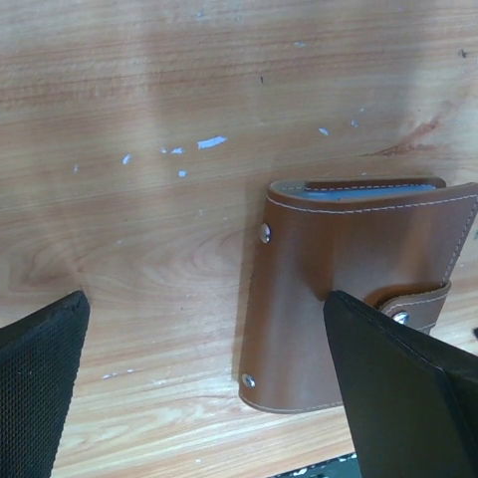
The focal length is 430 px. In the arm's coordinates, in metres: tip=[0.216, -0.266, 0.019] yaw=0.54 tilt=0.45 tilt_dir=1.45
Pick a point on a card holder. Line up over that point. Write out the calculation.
Card holder: pixel (364, 238)
Going straight down, the gripper lands at: (196, 277)
Error right in the picture: about 0.054 m
Error up in the picture: about 0.020 m
Picture right, in the arm's axes = (cos(yaw), sin(yaw)) = (cos(0.54), sin(0.54)) = (0.858, 0.514)
Picture up, in the arm's axes = (-sin(yaw), cos(yaw)) = (-0.514, 0.858)
Move = error right * picture right + error up * picture up = 0.054 * (0.858, 0.514) + 0.020 * (-0.514, 0.858) = (0.036, 0.045) m
New position = tip + move = (0.216, -0.266) + (0.036, 0.045) = (0.252, -0.221) m
Distance to move = sqrt(0.036^2 + 0.045^2) = 0.058 m
Lined up before the move (within 0.02 m)? 0.058 >= 0.02, so no
